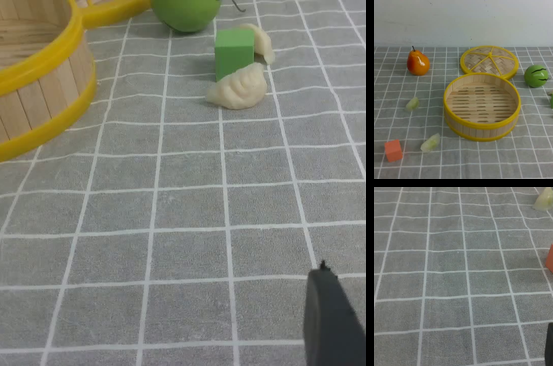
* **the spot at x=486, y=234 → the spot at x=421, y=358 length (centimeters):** 20.2
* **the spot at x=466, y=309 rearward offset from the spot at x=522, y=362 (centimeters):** 4.3
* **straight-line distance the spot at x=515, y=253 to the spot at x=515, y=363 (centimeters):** 15.7
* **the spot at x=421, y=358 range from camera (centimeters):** 21.5
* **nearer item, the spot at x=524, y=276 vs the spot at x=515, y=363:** spot at x=515, y=363
